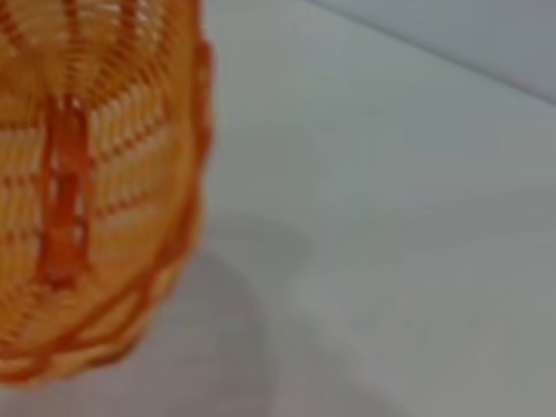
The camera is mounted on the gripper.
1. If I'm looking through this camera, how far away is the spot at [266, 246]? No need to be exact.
49 centimeters
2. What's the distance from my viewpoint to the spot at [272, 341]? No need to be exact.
42 centimeters
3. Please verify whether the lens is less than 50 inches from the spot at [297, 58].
Yes
